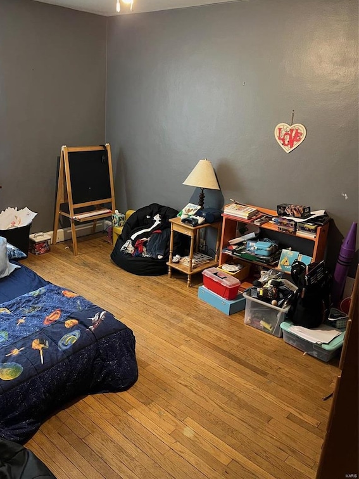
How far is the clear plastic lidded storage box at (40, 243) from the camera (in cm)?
416.4
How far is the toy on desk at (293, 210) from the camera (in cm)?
314.3
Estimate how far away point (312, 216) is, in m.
3.07
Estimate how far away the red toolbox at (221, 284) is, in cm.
325.4
